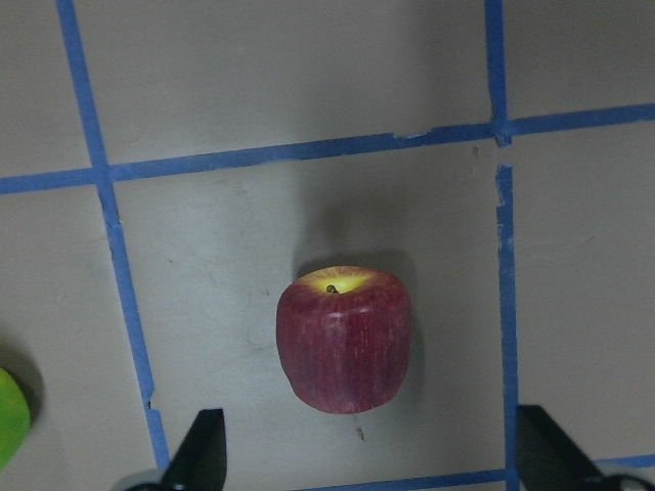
Prompt: If the green apple at (14, 411) is dragged toward the maroon apple at (344, 327), which side of the green apple at (14, 411) trails, right or left?
Response: Left

Prompt: If a robot used the green apple at (14, 411)'s position as its estimate of where the maroon apple at (344, 327) is, which way would that estimate be off in the image, left or right?
Response: Left

